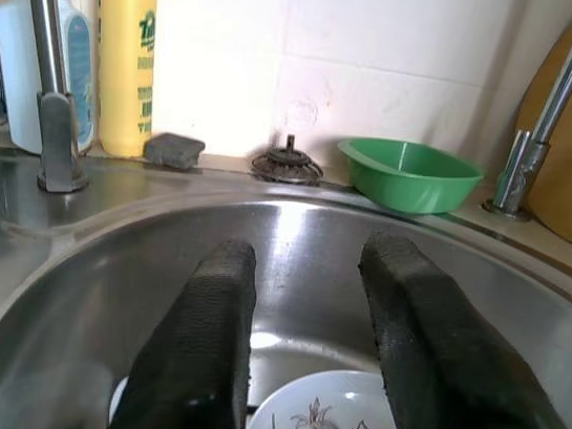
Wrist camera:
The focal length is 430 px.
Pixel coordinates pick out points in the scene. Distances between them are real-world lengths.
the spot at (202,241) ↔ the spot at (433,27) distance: 32.8 cm
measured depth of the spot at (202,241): 35.5 cm
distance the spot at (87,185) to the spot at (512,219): 40.8 cm
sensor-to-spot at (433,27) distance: 45.0 cm
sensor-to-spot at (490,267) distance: 36.0 cm
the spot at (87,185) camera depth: 33.9 cm
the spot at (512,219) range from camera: 44.1 cm
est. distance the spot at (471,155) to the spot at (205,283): 51.4 cm
